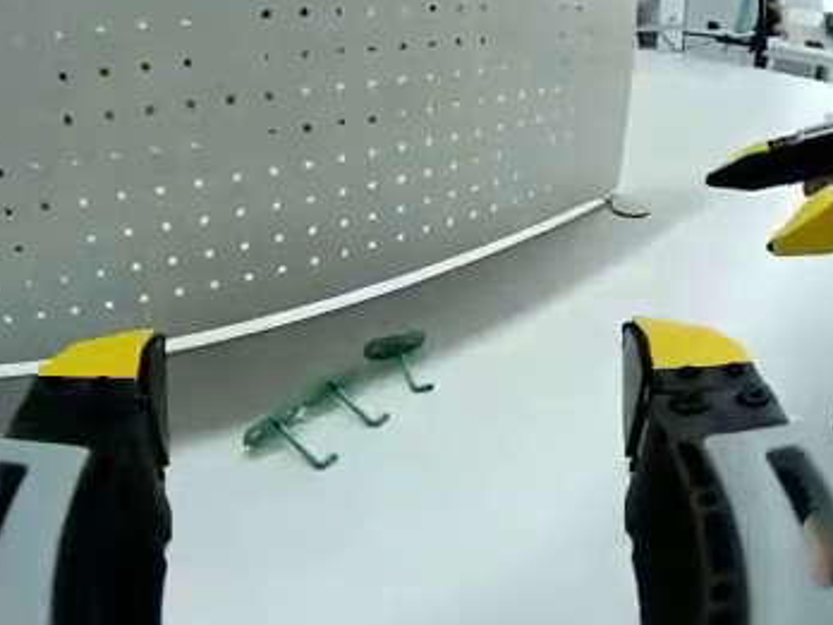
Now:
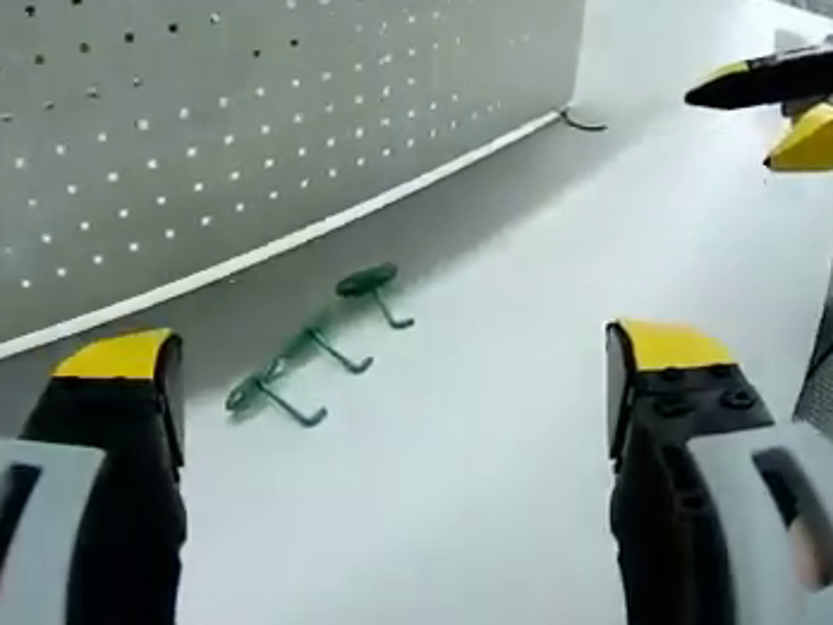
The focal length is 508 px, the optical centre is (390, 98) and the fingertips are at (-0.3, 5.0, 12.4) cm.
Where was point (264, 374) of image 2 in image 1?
[283, 417]
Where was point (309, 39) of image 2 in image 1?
[356, 119]
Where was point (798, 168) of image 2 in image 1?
[801, 252]
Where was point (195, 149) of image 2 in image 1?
[244, 210]
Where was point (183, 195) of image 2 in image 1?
[229, 251]
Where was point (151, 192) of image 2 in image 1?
[201, 245]
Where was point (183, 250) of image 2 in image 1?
[224, 300]
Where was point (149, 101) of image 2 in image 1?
[206, 163]
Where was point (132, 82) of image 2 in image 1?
[192, 144]
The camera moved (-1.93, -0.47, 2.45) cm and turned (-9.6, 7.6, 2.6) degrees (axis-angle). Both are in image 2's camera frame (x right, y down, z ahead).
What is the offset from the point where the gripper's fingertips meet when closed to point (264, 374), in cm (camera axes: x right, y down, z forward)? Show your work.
Match in image 1: (283, 417)
Lens distortion: too large to triangulate
Depth by eye ≈ 24.4 cm
Right of the camera ≈ -6.9 cm
Down from the camera ≈ 15.2 cm
Offset = (right, down, depth) - fingertips = (-6.9, 15.2, 24.4) - (-0.3, 5.0, 12.4) = (-6.6, 10.2, 12.0) cm
Would closing now pinch that exact spot? no
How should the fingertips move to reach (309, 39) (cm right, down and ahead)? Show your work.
Match in image 1: (356, 119)
Lens distortion: small
Corrected for the turn = (356, 119) rotated by (9.6, -7.6, -2.6) degrees = (286, 36)
Parallax in x = 286 - 309 = -23 px
Pixels from centre = 286 - 390 = -104 px
Depth = (focal length * move right - pixels from centre * move ahead) / parallax = (508 * (-1.93) - (-104) * 2.45) / (-23) = (-980.44 - (-254.8)) / (-23) = -725.64 / (-23) = 31.5 cm
Right of the camera = (x - centre x) * depth / focal length = (309 - 390) * 31.5 / 508 = -5.0 cm
Down from the camera = (y - centre y) * depth / focal length = (39 - 98) * 31.5 / 508 = -3.7 cm
Offset = (right, down, depth) - fingertips = (-5.0, -3.7, 31.5) - (-0.3, 5.0, 12.4) = (-4.7, -8.7, 19.1) cm
Would closing now pinch that exact spot? no
